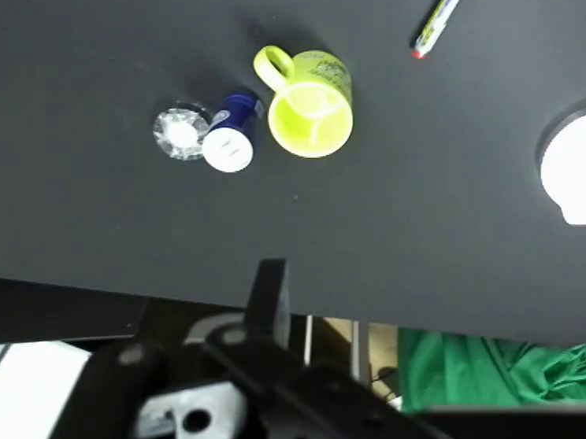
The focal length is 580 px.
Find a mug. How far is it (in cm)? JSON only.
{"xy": [305, 77], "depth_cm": 60.3}
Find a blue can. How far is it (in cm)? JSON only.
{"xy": [228, 149], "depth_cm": 61.4}
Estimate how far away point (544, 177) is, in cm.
72.5
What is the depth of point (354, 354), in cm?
122.6
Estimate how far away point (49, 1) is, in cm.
63.4
